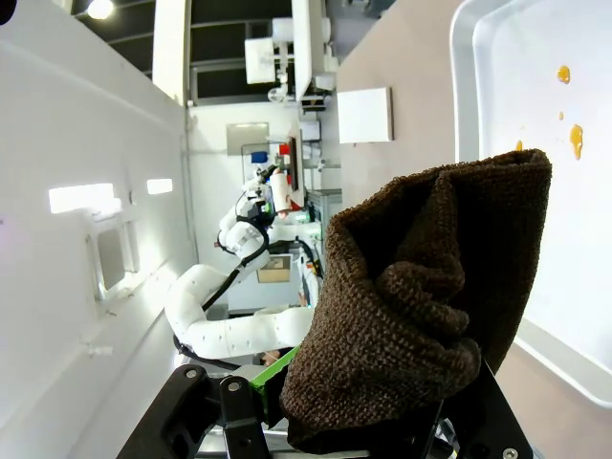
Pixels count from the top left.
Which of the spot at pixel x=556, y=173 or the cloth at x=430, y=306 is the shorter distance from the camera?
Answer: the cloth at x=430, y=306
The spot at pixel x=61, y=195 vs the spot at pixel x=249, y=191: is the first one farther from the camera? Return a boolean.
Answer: true
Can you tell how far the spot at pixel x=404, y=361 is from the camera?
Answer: 8.0 cm
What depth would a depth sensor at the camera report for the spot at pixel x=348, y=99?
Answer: 67.7 cm
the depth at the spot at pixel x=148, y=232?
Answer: 382.2 cm
